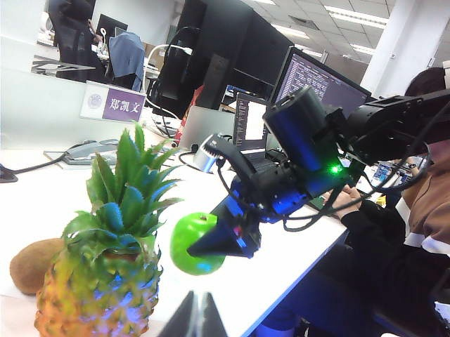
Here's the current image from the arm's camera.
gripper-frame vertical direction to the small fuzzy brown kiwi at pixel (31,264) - Down
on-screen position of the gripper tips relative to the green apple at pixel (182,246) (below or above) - Below
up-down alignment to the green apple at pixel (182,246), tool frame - Down by 7 inches
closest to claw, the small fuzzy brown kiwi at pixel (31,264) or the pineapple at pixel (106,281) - The pineapple
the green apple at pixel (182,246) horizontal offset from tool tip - Left by 2 inches
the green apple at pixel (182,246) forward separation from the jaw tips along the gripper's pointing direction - 9 inches
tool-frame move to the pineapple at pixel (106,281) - Left by 4 inches, down by 5 inches and forward by 4 inches
